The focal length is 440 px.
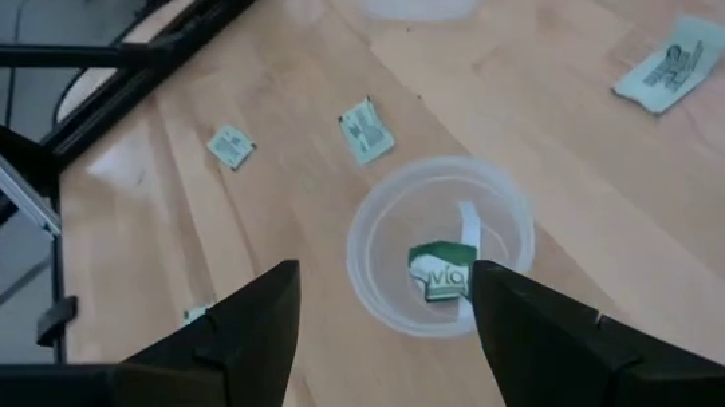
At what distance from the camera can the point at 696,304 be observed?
0.743 feet

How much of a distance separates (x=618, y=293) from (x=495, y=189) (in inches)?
3.44

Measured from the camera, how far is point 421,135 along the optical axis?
0.344m

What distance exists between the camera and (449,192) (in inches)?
12.28

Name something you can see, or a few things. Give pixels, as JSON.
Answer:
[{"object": "cup", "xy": [391, 233]}]

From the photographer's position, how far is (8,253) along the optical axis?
544 mm

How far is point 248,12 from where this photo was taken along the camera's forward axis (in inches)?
21.09

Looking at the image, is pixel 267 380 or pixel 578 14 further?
pixel 578 14

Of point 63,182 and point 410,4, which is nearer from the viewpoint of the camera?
point 410,4

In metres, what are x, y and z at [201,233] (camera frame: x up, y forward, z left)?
(-0.029, 0.403, 0.153)

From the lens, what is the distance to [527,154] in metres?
0.300

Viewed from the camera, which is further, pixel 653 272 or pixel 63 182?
pixel 63 182

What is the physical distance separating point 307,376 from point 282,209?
14.1cm

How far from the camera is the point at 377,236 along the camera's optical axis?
10.74 inches

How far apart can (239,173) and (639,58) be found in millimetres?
335

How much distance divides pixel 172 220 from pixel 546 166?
0.346 meters

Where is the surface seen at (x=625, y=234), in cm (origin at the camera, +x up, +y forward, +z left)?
(-1.8, 25.4, -15.0)

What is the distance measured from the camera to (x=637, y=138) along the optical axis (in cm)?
27.4
